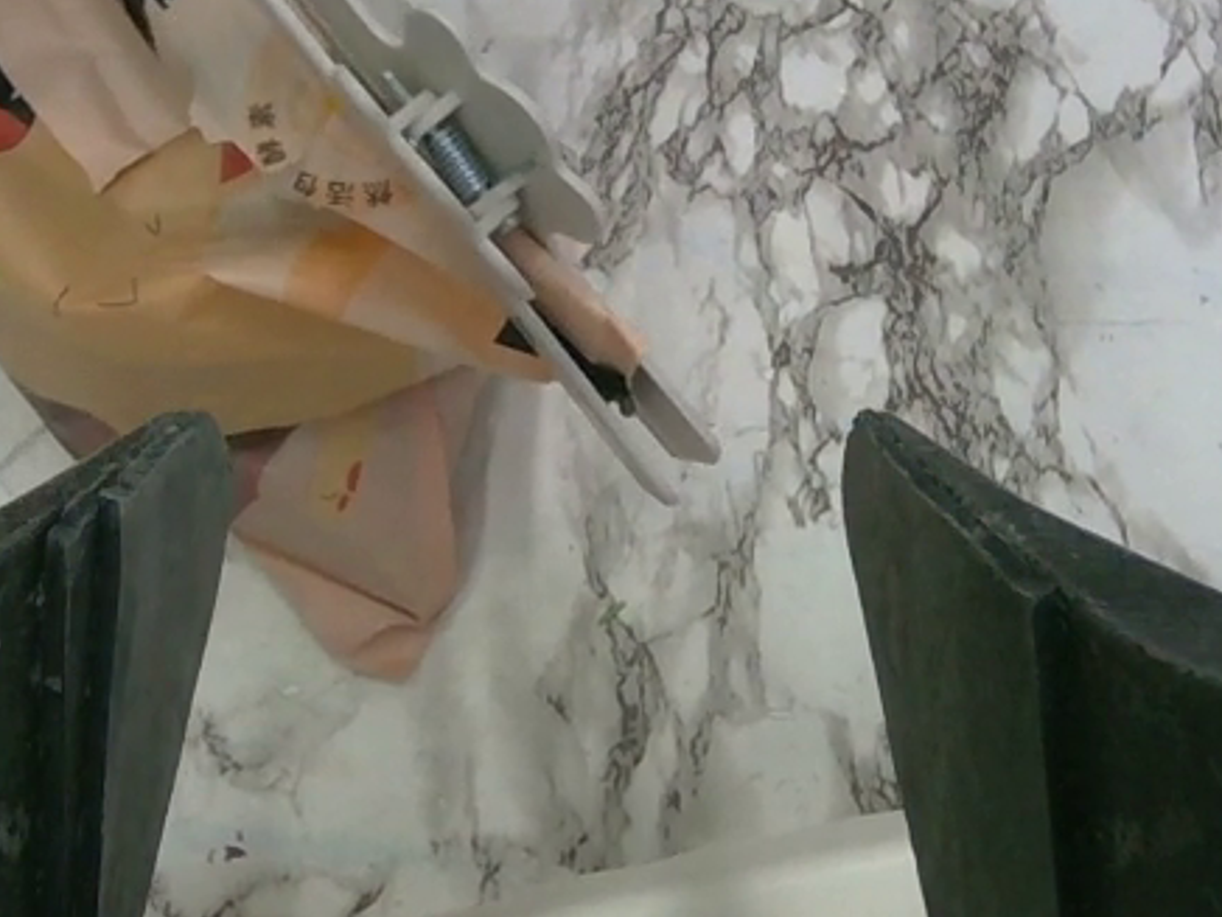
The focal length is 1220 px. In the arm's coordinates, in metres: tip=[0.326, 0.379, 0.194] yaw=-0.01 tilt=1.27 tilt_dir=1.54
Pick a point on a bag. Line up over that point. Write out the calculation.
Bag: at (169, 248)
Where the gripper would land: (503, 622)
Error right in the picture: about -0.070 m
Error up in the picture: about 0.060 m
Picture right, in the arm's axes = (cos(yaw), sin(yaw)) = (cos(-0.01), sin(-0.01)) = (1.000, -0.010)
Picture up, in the arm's axes = (-sin(yaw), cos(yaw)) = (0.010, 1.000)
Move = error right * picture right + error up * picture up = -0.070 * (1.000, -0.010) + 0.060 * (0.010, 1.000) = (-0.069, 0.061) m
Target = tip + move = (0.326, 0.379) + (-0.069, 0.061) = (0.257, 0.440) m
Length of the move = sqrt((-0.069)^2 + 0.061^2) = 0.092 m
Lined up before the move (within 0.02 m)? 0.092 >= 0.02, so no
